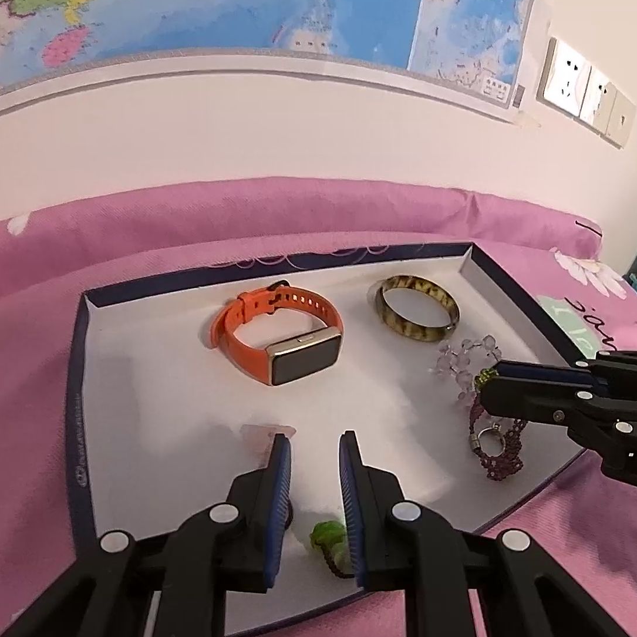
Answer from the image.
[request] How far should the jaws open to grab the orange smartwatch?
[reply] It measures about 66mm.
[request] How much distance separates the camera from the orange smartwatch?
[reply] Maybe 177mm.
